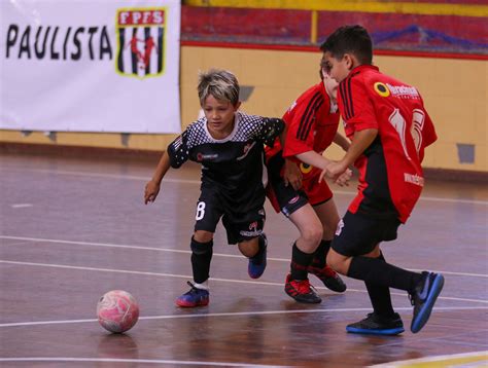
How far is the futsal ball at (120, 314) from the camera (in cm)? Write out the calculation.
Edges: (117, 289), (117, 333)
Real size ≈ 24.4 cm
Size in the image = 333 − 289 = 44 px
Focal length ≈ 2310 px
Distance from the camera = focal length × real size ÷ size in the image = 2310 × 24.4 ÷ 44 = 1281.0 cm
